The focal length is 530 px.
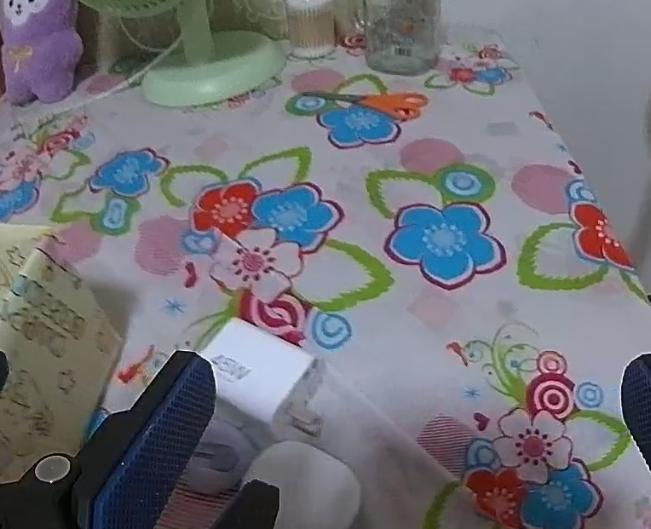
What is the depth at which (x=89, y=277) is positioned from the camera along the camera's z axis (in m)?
0.359

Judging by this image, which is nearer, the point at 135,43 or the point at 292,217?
the point at 292,217

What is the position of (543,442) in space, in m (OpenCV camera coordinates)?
(0.105, 0.092, 0.237)

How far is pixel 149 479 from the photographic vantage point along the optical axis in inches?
3.48

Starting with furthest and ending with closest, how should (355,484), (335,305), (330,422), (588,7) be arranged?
(588,7) > (335,305) > (330,422) > (355,484)

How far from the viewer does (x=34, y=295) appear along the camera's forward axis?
0.752 feet

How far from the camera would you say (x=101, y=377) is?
0.290 m

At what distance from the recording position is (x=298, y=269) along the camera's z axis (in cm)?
34.4

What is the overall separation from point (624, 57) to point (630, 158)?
0.195 m

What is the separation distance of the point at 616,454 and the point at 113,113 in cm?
56.5

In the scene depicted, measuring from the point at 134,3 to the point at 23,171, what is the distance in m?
0.204

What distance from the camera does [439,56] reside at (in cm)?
56.1

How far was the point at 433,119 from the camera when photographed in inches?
18.14

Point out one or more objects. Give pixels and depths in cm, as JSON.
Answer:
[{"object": "yellow patterned box", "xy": [55, 319], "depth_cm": 24.6}, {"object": "white pebble-shaped case", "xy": [311, 490], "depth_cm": 22.3}]

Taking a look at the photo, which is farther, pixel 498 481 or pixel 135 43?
pixel 135 43

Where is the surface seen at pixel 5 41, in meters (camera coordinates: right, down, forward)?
(-0.437, -0.272, 0.553)

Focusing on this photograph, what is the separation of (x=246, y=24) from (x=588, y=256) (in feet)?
1.737

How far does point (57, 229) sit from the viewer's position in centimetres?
40.3
